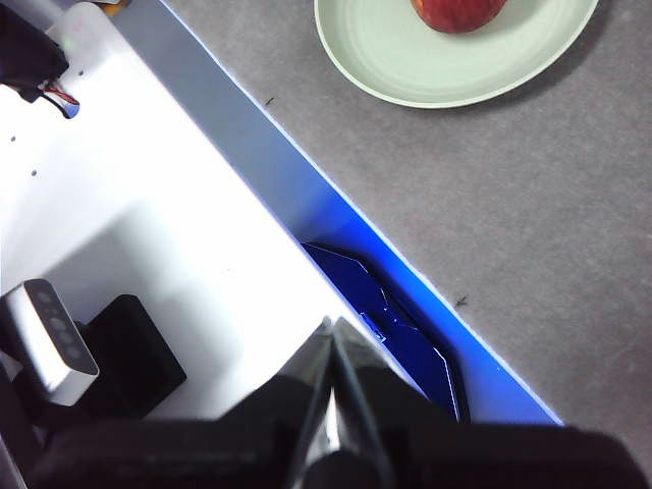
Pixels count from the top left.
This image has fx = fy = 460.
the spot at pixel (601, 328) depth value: 27.9cm
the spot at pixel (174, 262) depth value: 36.7cm
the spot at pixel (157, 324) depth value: 36.0cm
